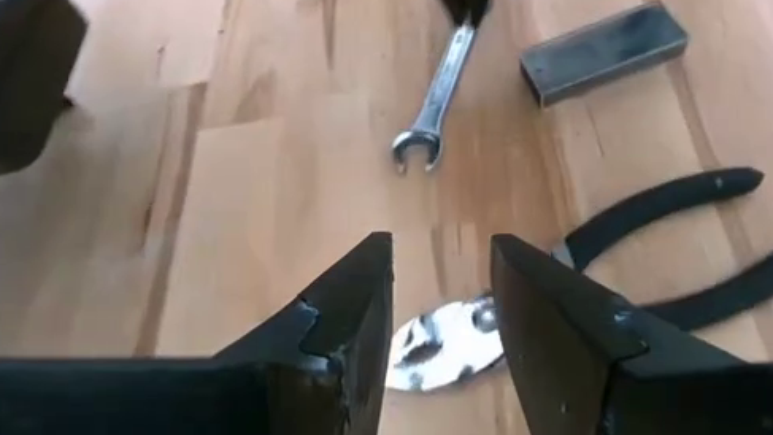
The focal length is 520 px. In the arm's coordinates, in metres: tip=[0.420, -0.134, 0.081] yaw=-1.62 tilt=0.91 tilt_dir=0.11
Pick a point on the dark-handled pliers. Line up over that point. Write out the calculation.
Dark-handled pliers: at (659, 205)
Spot straight below the gripper: (481, 347)
Error right in the picture: about 0.069 m
Error up in the picture: about 0.045 m
Picture right, in the arm's axes = (cos(yaw), sin(yaw)) = (cos(-1.62), sin(-1.62)) = (-0.049, -0.999)
Picture up, in the arm's axes = (-sin(yaw), cos(yaw)) = (0.999, -0.049)
Move = error right * picture right + error up * picture up = 0.069 * (-0.049, -0.999) + 0.045 * (0.999, -0.049) = (0.042, -0.071) m
Target = tip + move = (0.420, -0.134) + (0.042, -0.071) = (0.462, -0.205) m
Distance to move = sqrt(0.042^2 + (-0.071)^2) = 0.082 m
Lined up already (within 0.02 m)? 0.082 >= 0.02, so no
